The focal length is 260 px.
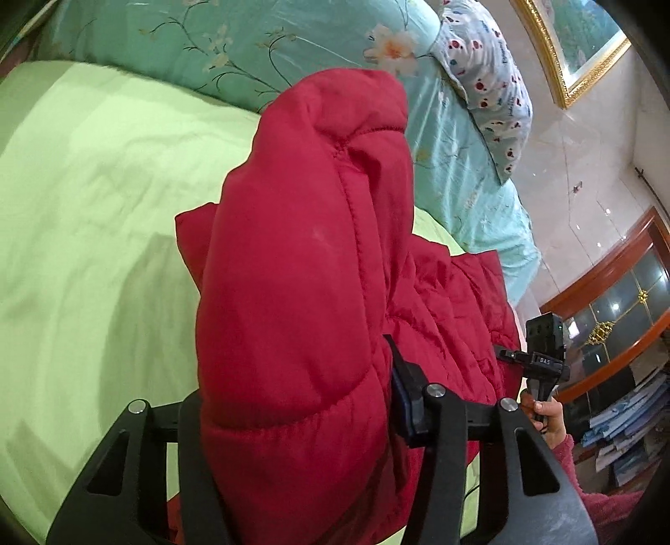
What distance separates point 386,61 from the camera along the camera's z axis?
298 mm

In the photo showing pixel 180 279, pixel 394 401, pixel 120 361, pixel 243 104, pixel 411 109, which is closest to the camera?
pixel 394 401

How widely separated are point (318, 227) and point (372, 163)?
45 millimetres

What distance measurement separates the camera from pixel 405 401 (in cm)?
7.5

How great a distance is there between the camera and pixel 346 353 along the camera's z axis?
0.069 m

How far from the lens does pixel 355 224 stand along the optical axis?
85 mm

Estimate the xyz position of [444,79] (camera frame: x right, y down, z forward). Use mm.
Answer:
(228, -368, 343)

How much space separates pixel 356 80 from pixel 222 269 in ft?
0.356

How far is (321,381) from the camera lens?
0.063m

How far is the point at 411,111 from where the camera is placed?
1.286 feet

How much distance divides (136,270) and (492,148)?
2.720 ft

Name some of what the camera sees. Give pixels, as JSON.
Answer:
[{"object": "light-green bed sheet", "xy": [92, 201]}]

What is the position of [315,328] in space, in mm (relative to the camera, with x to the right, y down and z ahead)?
(-2, 14, 65)

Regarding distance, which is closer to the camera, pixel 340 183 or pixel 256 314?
pixel 256 314

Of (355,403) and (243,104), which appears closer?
(355,403)

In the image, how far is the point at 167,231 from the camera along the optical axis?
0.209 metres

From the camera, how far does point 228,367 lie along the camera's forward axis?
0.056 metres
